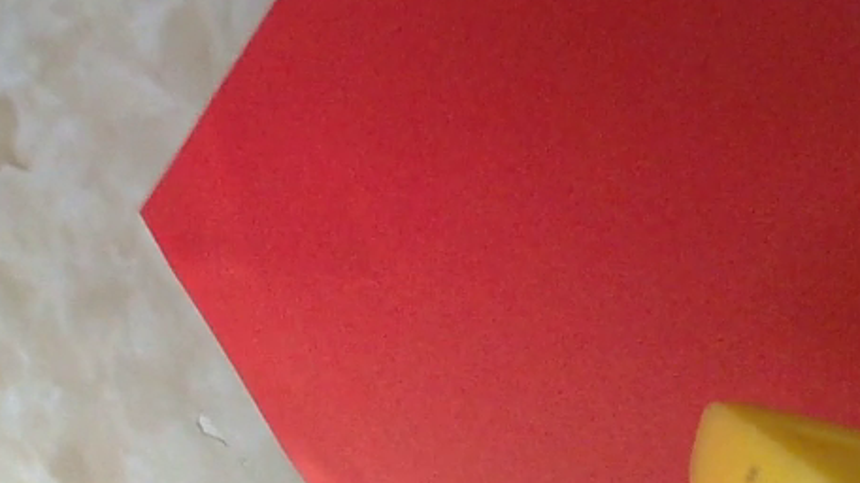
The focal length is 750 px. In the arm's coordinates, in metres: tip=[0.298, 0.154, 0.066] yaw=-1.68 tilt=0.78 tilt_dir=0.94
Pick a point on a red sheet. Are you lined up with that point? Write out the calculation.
Red sheet: pixel (562, 163)
Where the gripper would land if lowered vertically: (533, 334)
Gap right in the image: about 0.006 m
Gap up in the image: about 0.032 m
Image right, in the arm's axes = (cos(yaw), sin(yaw)) = (cos(-1.68), sin(-1.68)) = (-0.109, -0.994)
Image up, in the arm's axes = (-sin(yaw), cos(yaw)) = (0.994, -0.109)
Move = gap right * image right + gap up * image up = 0.006 * (-0.109, -0.994) + 0.032 * (0.994, -0.109) = (0.031, -0.009) m
New position = tip + move = (0.298, 0.154) + (0.031, -0.009) = (0.329, 0.145) m
Distance to move = sqrt(0.031^2 + (-0.009)^2) = 0.032 m
Lined up (within 0.02 m)? 0.032 >= 0.02, so no
